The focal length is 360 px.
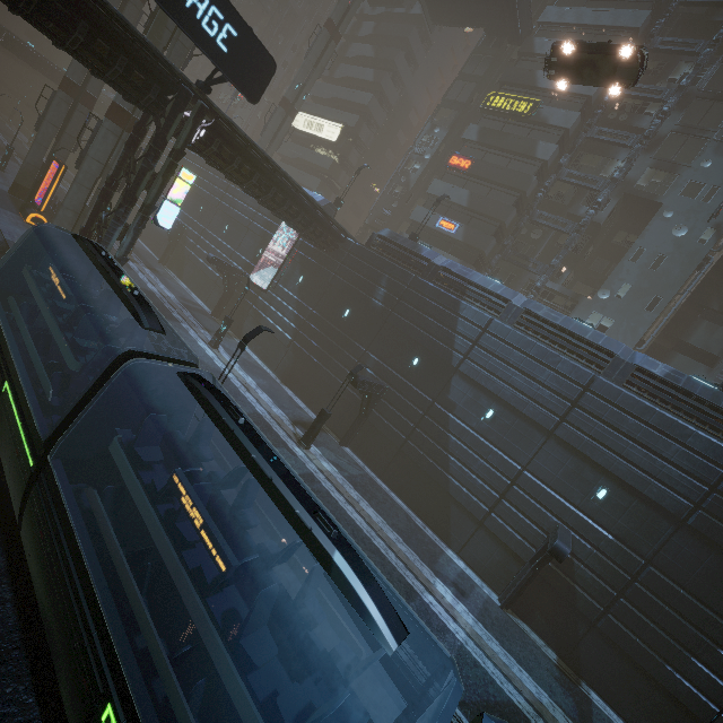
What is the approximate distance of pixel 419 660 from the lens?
1159 centimetres

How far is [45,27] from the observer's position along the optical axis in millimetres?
12898

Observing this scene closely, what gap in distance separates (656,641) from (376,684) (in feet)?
43.6

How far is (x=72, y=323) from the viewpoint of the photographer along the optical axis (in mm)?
9688

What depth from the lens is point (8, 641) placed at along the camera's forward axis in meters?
7.24

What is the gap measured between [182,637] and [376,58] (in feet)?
194

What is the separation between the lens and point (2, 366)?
9711 millimetres

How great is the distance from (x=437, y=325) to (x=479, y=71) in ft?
107

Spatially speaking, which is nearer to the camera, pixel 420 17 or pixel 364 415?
pixel 364 415

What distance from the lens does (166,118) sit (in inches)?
650

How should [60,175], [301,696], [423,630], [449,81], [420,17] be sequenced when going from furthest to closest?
1. [449,81]
2. [420,17]
3. [60,175]
4. [423,630]
5. [301,696]

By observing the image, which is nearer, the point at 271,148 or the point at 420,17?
the point at 271,148

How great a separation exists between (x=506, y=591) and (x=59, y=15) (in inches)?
1169

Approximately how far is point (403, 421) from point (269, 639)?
695 inches

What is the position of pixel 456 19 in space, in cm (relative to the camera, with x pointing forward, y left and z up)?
(3762, -994, 3557)

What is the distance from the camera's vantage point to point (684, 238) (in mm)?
27594

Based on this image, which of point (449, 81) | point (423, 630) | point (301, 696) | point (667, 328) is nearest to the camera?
point (301, 696)

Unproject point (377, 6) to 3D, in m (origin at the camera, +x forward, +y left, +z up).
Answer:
(45.91, -2.08, 45.12)

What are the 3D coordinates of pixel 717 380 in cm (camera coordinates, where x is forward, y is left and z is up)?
(2402, -2368, -124)

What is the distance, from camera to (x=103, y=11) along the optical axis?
1305cm

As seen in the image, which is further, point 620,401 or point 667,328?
point 667,328

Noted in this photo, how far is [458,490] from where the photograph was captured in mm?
20078

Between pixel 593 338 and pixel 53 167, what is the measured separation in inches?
1485
